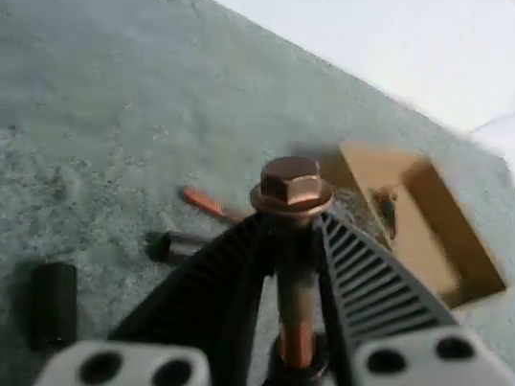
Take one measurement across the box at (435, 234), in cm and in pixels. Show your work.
Real span ≈ 19.7 cm
Opposite edges: (352, 142), (490, 294)
Span in the image = √((490 − 352)² + (294 − 142)²) = 205 px
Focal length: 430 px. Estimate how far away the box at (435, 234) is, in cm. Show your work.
Depth = focal length × real span ÷ span in the image = 430 × 19.7 ÷ 205 = 41.3 cm
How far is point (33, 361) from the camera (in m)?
0.18
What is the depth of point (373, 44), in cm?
55.0
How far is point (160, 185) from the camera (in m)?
0.27
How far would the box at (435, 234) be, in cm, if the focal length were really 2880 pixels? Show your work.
Depth = focal length × real span ÷ span in the image = 2880 × 19.7 ÷ 205 = 276.8 cm
